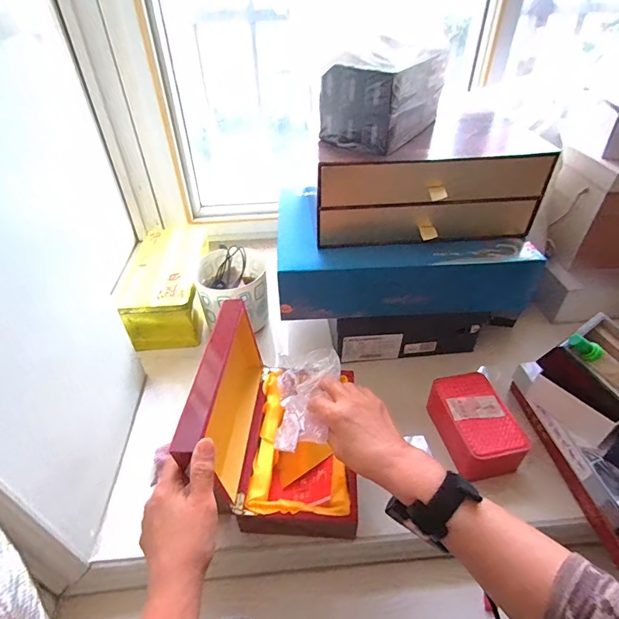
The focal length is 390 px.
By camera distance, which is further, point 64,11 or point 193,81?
point 193,81

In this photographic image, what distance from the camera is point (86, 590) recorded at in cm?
49.0

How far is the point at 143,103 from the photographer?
30.85 inches

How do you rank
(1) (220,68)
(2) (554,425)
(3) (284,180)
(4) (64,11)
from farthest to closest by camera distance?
(3) (284,180), (1) (220,68), (4) (64,11), (2) (554,425)

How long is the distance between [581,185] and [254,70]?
730mm

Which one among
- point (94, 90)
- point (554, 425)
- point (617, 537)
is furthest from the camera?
point (94, 90)

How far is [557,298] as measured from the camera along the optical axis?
0.716m

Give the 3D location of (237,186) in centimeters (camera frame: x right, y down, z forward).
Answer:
(-18.8, -32.4, 102.7)

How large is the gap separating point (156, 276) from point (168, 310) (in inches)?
3.63

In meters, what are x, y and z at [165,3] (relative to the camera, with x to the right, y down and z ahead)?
(-0.293, -0.622, 0.795)

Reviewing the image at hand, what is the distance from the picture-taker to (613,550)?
1.493 ft

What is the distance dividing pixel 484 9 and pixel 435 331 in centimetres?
65.1

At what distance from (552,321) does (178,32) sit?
37.98 inches

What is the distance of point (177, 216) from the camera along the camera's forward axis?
0.933 m

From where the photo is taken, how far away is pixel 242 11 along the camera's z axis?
83.0cm

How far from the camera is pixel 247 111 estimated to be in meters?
0.960

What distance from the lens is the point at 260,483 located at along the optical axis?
1.550ft

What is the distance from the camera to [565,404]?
498mm

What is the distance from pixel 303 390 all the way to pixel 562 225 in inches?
23.29

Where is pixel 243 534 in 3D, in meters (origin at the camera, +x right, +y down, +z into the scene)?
(-0.079, 0.269, 0.469)

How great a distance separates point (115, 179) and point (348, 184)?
539mm

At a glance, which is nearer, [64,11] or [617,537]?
[617,537]

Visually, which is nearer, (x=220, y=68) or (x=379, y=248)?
(x=379, y=248)
